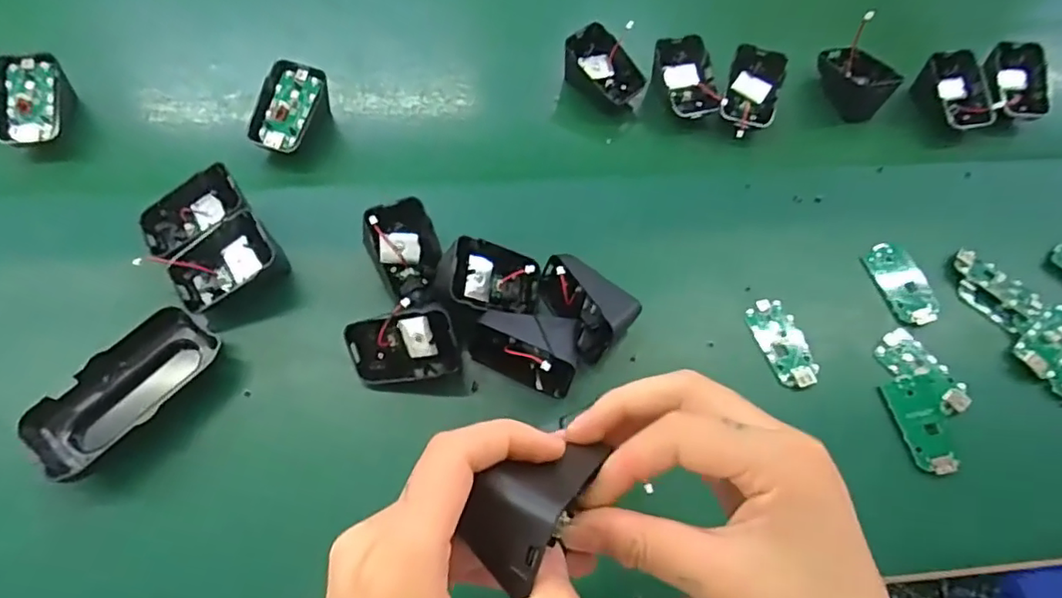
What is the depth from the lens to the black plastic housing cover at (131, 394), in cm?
37.2
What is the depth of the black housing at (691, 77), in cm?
50.7
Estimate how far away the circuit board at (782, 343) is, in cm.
41.5
